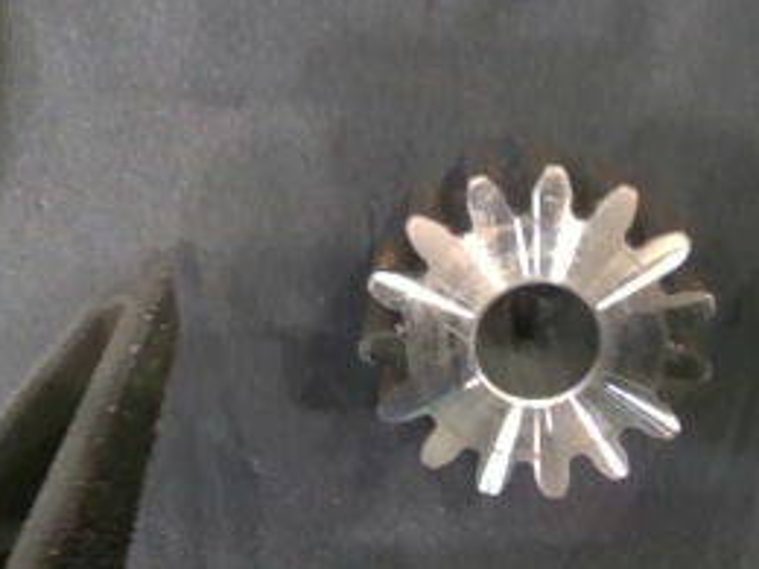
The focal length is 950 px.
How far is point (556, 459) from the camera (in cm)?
11.5
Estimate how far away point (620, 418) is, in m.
0.113
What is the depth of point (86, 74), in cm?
12.9
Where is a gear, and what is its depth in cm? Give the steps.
Location: (500, 348)
Opposite edges: (525, 462), (554, 163)
Size in pixels = √((554 − 525)² + (462 − 163)²) = 300 px
Actual size ≈ 3.6 cm
Distance = focal length × actual size / size in pixels = 950 × 3.6 / 300 = 11.4 cm
